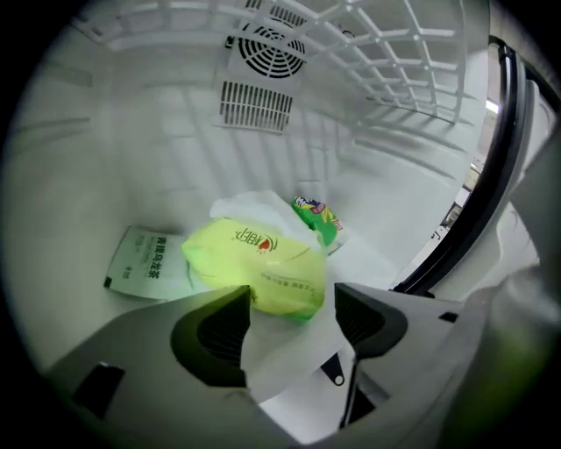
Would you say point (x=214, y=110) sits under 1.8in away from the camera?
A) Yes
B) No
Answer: B
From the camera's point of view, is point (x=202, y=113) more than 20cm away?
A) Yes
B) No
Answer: B
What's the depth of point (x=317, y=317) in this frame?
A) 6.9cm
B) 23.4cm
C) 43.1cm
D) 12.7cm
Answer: D
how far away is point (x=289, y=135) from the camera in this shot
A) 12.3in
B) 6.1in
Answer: B
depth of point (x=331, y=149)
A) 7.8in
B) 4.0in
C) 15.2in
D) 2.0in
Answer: A
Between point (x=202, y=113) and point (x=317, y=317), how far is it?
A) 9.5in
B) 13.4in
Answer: A
